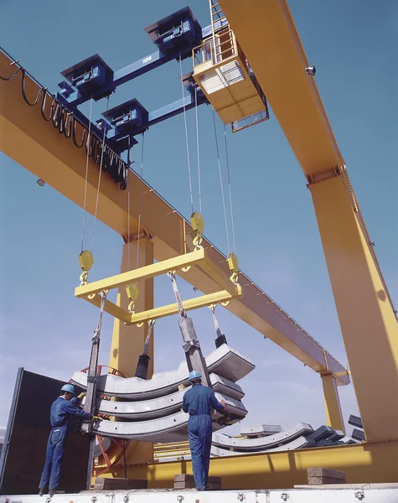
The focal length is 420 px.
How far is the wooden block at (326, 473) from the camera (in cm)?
361.3
